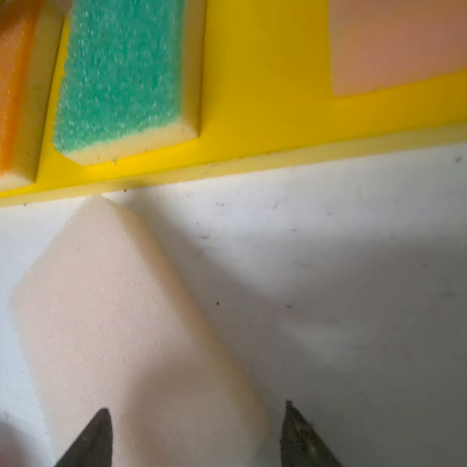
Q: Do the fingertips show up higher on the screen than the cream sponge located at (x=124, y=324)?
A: No.
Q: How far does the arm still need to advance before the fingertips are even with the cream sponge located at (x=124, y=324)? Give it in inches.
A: The cream sponge located at (x=124, y=324) is 1.0 in ahead.
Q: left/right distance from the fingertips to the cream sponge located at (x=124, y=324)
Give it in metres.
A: Around 0.026 m to the left.
